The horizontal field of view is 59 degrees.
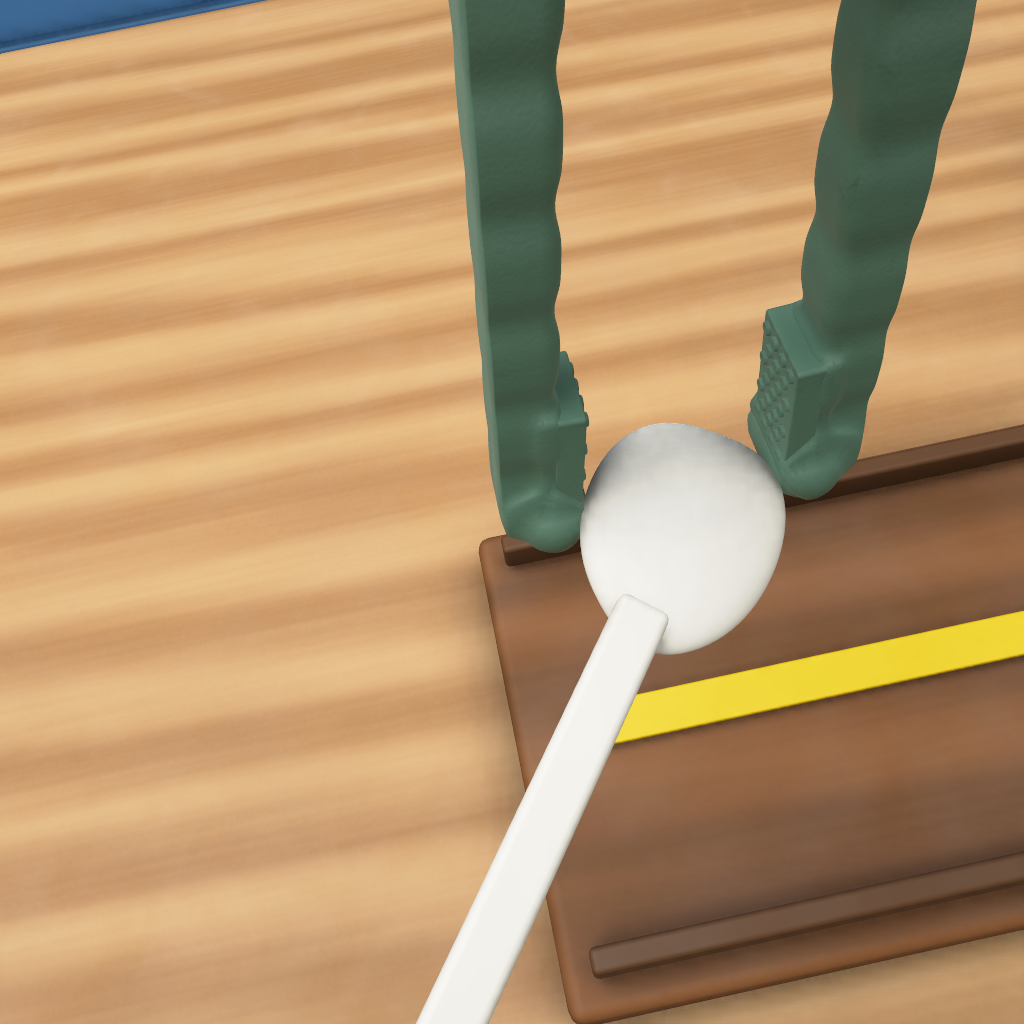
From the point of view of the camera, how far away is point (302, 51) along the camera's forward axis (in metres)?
0.62

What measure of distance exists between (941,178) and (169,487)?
0.43 metres

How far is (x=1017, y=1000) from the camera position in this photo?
0.29 meters

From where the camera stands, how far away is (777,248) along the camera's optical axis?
474mm

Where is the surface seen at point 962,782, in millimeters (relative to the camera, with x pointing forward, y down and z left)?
(304, 91, -151)

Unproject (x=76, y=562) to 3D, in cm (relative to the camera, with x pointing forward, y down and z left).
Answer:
(41.1, 2.3, 19.7)

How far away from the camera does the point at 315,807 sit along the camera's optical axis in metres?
0.34

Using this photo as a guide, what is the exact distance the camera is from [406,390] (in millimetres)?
446

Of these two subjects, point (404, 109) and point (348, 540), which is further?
point (404, 109)

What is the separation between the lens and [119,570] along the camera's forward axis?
40.6 cm

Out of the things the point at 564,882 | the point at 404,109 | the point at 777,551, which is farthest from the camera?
the point at 404,109

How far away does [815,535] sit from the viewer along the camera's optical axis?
1.177 feet

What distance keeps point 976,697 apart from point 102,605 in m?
0.35

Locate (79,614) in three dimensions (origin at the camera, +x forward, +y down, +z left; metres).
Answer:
(0.396, 0.045, 0.189)

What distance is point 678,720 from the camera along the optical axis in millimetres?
321

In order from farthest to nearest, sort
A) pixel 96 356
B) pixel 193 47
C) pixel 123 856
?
pixel 193 47, pixel 96 356, pixel 123 856

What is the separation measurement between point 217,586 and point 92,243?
260 millimetres

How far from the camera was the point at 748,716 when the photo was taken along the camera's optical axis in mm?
323

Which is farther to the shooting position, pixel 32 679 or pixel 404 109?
pixel 404 109

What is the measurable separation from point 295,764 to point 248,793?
0.066ft

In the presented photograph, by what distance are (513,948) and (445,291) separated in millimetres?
379

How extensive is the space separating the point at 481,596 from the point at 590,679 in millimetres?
212

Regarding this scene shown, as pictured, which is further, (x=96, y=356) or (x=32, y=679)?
(x=96, y=356)
